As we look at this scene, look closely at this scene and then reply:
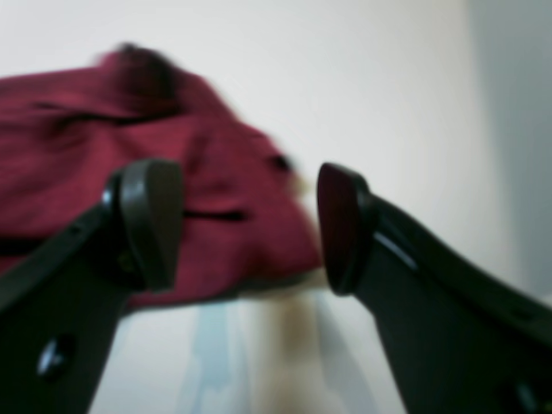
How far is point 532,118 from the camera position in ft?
0.764

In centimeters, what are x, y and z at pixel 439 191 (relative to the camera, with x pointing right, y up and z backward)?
(10.1, 1.0, -20.6)

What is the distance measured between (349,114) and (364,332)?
0.447 ft

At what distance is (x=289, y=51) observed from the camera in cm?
22.7

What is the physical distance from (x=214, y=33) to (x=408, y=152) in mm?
158

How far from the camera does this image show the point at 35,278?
5.7cm

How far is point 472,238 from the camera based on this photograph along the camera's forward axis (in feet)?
0.651

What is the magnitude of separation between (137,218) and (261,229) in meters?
0.104

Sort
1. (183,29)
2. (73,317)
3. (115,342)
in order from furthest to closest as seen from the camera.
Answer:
1. (183,29)
2. (115,342)
3. (73,317)

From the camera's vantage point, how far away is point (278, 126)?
20.7 cm

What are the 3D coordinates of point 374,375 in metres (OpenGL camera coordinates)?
(0.050, -0.087, -0.167)

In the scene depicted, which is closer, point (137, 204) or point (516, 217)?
point (137, 204)

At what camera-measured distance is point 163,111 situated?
195 millimetres

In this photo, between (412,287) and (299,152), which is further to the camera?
(299,152)

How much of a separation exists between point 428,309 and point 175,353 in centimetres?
13.6

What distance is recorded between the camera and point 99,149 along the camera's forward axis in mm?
166

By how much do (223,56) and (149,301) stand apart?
168 millimetres

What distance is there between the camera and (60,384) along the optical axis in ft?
0.200

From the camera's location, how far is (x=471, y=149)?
219 mm

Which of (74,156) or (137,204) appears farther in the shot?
(74,156)

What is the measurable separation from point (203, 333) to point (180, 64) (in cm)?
17.4

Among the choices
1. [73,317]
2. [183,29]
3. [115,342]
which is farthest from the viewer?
[183,29]

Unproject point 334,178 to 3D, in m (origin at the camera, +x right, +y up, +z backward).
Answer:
(0.018, 0.009, -0.099)
